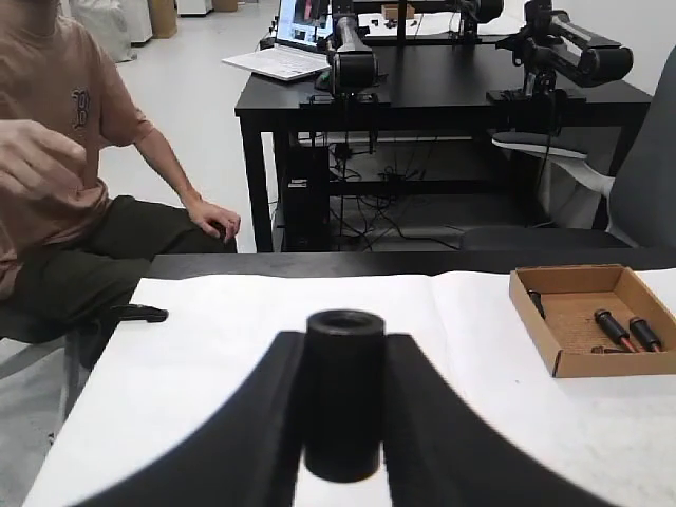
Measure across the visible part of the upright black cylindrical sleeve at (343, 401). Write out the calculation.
Actual size ≈ 3.6 cm
Edge pixels: (343, 482), (345, 310)
Size in pixels = √((345 − 343)² + (482 − 310)²) = 172 px
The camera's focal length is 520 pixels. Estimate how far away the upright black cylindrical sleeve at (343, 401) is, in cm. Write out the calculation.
Distance = focal length × actual size ÷ size in pixels = 520 × 3.6 ÷ 172 = 10.9 cm
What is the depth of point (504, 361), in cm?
60.2
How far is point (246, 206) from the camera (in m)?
2.45
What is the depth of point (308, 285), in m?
0.73
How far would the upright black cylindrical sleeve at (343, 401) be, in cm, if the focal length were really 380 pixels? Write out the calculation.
Distance = focal length × actual size ÷ size in pixels = 380 × 3.6 ÷ 172 = 8.0 cm
